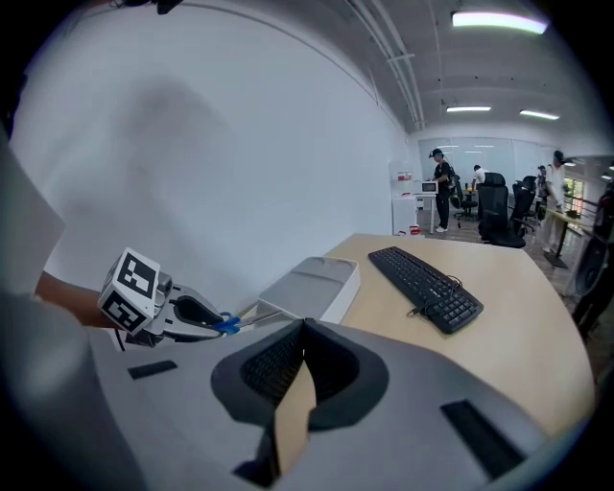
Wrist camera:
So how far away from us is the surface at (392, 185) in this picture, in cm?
153.7 cm from the camera.
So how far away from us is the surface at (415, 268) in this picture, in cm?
41.9 cm from the camera.
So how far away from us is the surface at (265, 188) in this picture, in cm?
46.4 cm from the camera.
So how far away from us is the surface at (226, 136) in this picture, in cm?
34.1 cm from the camera.
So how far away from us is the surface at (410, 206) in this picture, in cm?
149.4 cm from the camera.
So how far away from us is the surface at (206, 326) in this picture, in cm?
19.1 cm from the camera.
